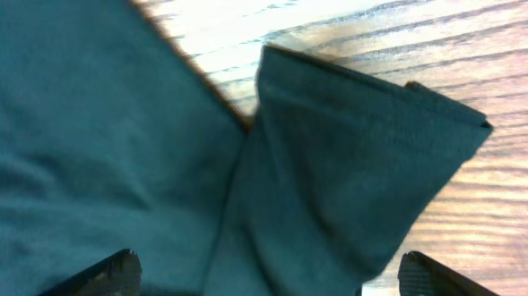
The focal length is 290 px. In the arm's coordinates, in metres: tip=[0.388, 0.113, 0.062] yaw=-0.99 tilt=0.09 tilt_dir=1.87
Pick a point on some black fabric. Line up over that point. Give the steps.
Black fabric: pixel (263, 215)
Going straight down, the gripper lands at: (279, 178)
Gap right in the image ~ -0.009 m
Gap up in the image ~ -0.023 m
Image right, in the arm's axes = (cos(yaw), sin(yaw)) = (cos(-0.99), sin(-0.99)) = (0.549, -0.836)
Image up, in the arm's axes = (-sin(yaw), cos(yaw)) = (0.836, 0.549)
Move = gap right * image right + gap up * image up = -0.009 * (0.549, -0.836) + (-0.023) * (0.836, 0.549) = (-0.024, -0.005) m
New position = tip + move = (0.388, 0.113) + (-0.024, -0.005) = (0.364, 0.108) m
Length of the move = sqrt((-0.024)**2 + (-0.005)**2) = 0.025 m
Already lined up (within 0.02 m)? 0.025 >= 0.02, so no
